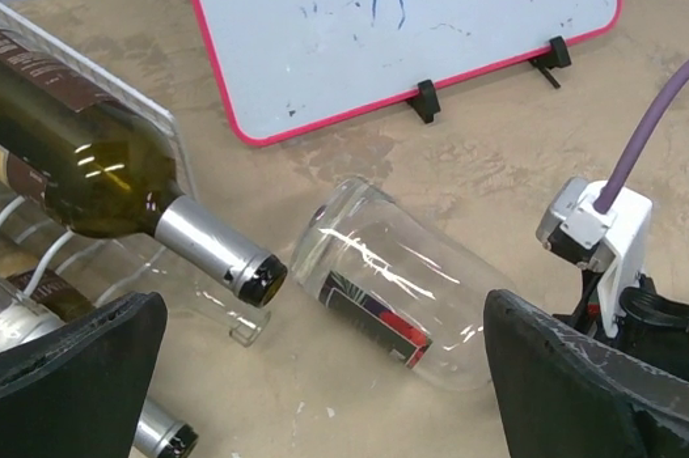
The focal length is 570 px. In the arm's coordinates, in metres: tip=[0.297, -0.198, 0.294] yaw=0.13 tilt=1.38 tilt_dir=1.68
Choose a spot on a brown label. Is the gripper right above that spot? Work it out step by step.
Brown label: at (4, 45)
Going straight down, the gripper lands at: (292, 454)
Error right in the picture ≈ -0.170 m
Error up in the picture ≈ 0.178 m
Picture right, in the arm's axes = (cos(yaw), sin(yaw)) = (cos(0.13), sin(0.13)) = (0.992, 0.130)
Picture up, in the arm's axes = (-sin(yaw), cos(yaw)) = (-0.130, 0.992)
Move = error right * picture right + error up * picture up = -0.170 * (0.992, 0.130) + 0.178 * (-0.130, 0.992) = (-0.192, 0.154) m
Target = tip + move = (0.297, -0.198) + (-0.192, 0.154) = (0.105, -0.044) m
Length of the move = sqrt((-0.192)^2 + 0.154^2) = 0.246 m
Lined up (within 0.02 m)? 0.246 >= 0.02, so no
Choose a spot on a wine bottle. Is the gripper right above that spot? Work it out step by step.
Wine bottle: at (167, 437)
Going straight down, the gripper lands at: (292, 454)
Error right in the picture ≈ -0.077 m
Error up in the picture ≈ 0.001 m
Picture right, in the arm's axes = (cos(yaw), sin(yaw)) = (cos(0.13), sin(0.13)) = (0.992, 0.130)
Picture up, in the arm's axes = (-sin(yaw), cos(yaw)) = (-0.130, 0.992)
Move = error right * picture right + error up * picture up = -0.077 * (0.992, 0.130) + 0.001 * (-0.130, 0.992) = (-0.077, -0.009) m
Target = tip + move = (0.297, -0.198) + (-0.077, -0.009) = (0.220, -0.207) m
Length of the move = sqrt((-0.077)^2 + (-0.009)^2) = 0.078 m
Lined up (within 0.02 m)? 0.078 >= 0.02, so no
